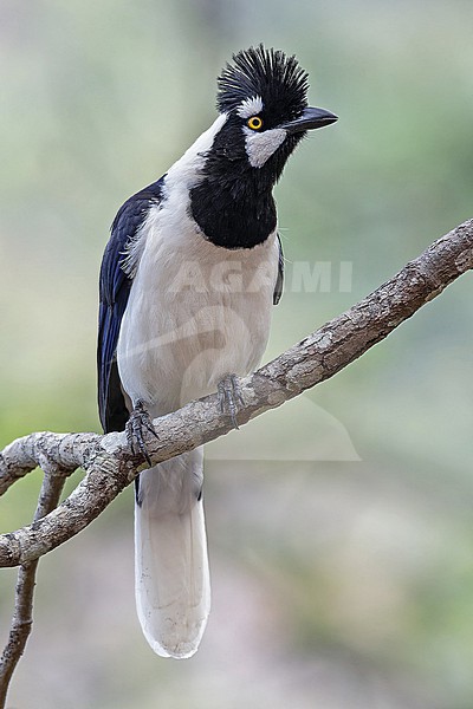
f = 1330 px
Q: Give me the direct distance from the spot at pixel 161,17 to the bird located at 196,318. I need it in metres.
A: 0.220
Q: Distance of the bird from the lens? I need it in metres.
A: 0.737
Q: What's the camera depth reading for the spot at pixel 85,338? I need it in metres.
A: 0.839
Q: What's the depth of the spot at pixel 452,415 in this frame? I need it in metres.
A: 0.843
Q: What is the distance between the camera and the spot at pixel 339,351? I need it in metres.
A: 0.625
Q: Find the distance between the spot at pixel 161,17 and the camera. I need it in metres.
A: 0.840
